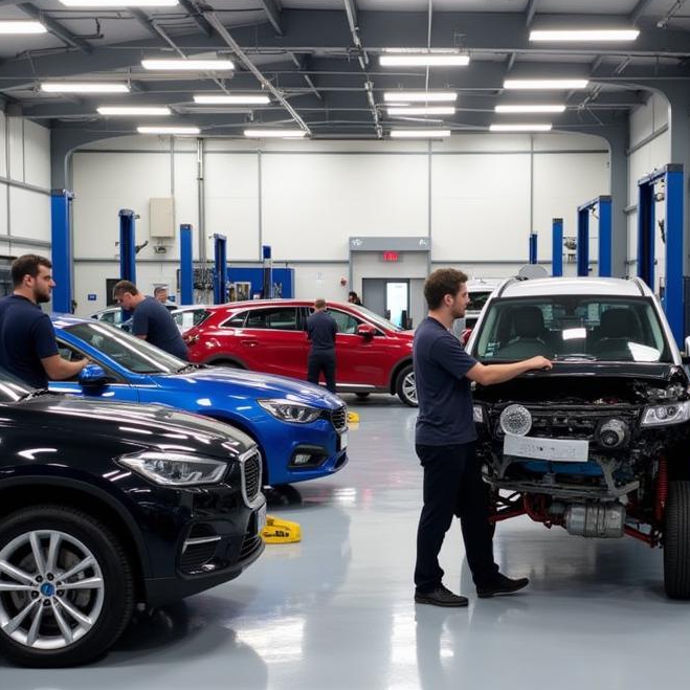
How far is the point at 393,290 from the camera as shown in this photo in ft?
95.1

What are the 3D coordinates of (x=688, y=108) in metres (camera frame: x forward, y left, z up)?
(20.24, -6.57, 4.53)

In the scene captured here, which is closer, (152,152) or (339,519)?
(339,519)

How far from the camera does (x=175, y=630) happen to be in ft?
16.8

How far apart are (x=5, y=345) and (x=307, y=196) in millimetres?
23030

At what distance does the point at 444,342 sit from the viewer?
5236 millimetres

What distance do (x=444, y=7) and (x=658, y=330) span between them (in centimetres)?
1249

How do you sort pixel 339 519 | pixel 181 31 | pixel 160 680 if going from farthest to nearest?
pixel 181 31, pixel 339 519, pixel 160 680

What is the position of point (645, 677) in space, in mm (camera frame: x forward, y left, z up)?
(4446, -1268, -1405)

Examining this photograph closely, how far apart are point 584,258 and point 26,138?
628 inches

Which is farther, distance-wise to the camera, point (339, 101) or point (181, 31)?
point (339, 101)

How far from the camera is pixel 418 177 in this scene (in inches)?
1126

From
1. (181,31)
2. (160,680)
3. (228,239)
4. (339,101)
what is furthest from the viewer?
(228,239)

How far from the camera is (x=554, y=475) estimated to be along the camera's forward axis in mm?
5588

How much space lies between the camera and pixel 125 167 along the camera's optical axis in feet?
96.2

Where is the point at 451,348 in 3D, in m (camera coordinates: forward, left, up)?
(5.21, -0.52, -0.02)

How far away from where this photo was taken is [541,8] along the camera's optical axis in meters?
17.6

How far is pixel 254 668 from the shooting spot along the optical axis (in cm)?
461

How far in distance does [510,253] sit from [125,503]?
24.5 meters

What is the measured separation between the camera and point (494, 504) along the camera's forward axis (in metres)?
6.07

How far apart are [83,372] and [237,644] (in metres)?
2.40

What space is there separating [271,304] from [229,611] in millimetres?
10073

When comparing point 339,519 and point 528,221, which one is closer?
point 339,519
